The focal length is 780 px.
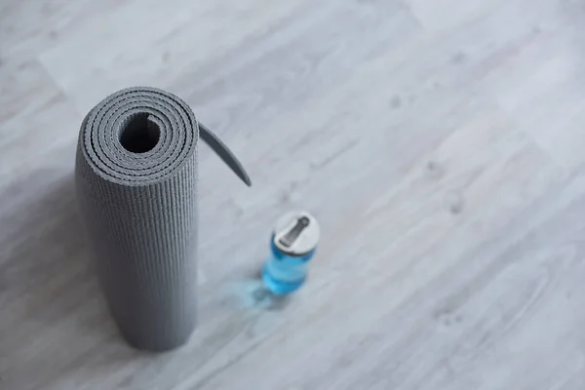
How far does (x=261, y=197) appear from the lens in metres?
1.39

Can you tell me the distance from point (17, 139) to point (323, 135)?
1.80 feet

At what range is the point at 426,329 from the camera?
1.35m

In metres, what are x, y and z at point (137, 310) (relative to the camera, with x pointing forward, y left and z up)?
(1.12, 0.22, -0.17)

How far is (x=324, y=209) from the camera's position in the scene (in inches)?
55.1

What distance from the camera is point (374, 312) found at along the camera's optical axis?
135 centimetres

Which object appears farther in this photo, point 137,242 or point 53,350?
point 53,350

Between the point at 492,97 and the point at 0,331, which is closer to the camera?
the point at 0,331

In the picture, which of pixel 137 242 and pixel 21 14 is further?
pixel 21 14

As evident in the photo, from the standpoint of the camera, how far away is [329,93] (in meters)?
1.48

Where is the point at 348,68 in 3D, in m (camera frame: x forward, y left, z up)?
(1.51, -0.11, 0.24)

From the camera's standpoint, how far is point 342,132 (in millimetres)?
1457

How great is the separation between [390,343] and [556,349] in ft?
0.97

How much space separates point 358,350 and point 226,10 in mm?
703

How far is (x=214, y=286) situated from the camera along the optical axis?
1339 millimetres

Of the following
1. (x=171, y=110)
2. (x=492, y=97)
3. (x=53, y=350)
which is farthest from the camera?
(x=492, y=97)

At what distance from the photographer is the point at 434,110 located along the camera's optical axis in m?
1.50

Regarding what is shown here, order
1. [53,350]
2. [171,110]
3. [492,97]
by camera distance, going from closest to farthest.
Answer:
[171,110] < [53,350] < [492,97]

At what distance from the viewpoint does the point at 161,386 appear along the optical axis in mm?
1270

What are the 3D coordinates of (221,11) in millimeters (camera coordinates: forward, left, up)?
(1529, 139, 360)

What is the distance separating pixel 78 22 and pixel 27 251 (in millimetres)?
459

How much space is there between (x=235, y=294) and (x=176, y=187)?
559 millimetres

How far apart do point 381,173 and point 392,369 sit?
36 centimetres
